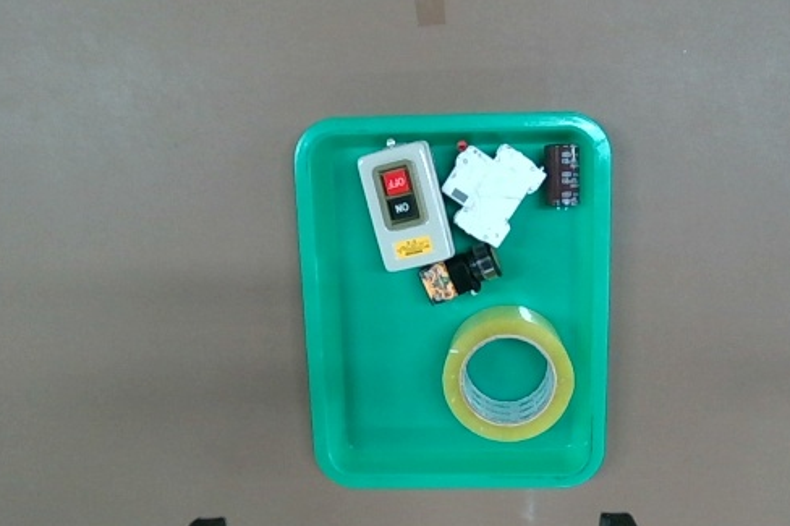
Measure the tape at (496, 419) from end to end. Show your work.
Actual size ≈ 11.6 cm
Edge pixels: (509, 306), (509, 441)
Size in the image = 441 - 306 = 135 px
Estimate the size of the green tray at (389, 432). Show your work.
Actual size ≈ 33.2 cm
Edge pixels: (452, 115), (458, 487)
Size in the image = sqrt((458 - 452)^2 + (487 - 115)^2) = 372 px
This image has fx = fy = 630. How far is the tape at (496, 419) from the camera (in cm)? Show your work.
Distance = focal length * actual size / size in the image = 630 * 11.6 / 135 = 54.1 cm
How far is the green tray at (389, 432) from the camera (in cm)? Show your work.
Distance = focal length * actual size / size in the image = 630 * 33.2 / 372 = 56.2 cm
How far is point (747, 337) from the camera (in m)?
0.566
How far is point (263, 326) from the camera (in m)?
0.581
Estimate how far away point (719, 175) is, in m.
0.538
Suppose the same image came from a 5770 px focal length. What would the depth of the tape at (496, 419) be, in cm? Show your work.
Distance = focal length * actual size / size in the image = 5770 * 11.6 / 135 = 495.8 cm
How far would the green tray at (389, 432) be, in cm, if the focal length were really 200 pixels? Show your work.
Distance = focal length * actual size / size in the image = 200 * 33.2 / 372 = 17.8 cm
